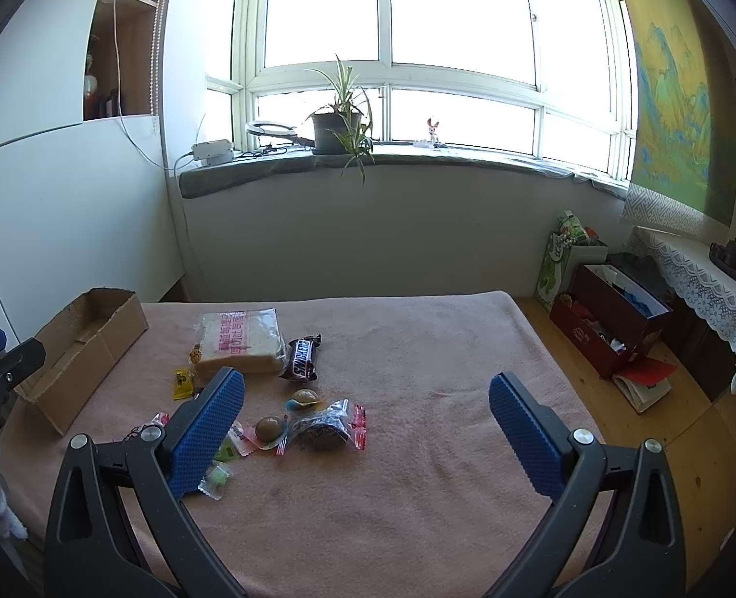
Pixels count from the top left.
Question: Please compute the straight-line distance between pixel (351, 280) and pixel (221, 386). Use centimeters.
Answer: 76.6 cm

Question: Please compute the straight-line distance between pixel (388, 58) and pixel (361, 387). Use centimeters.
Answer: 151.4 cm

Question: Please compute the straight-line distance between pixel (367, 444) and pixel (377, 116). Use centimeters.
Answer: 146.2 cm

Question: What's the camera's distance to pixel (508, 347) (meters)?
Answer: 0.350 m

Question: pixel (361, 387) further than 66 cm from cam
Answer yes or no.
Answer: no

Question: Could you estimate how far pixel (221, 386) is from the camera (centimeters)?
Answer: 9.0 cm

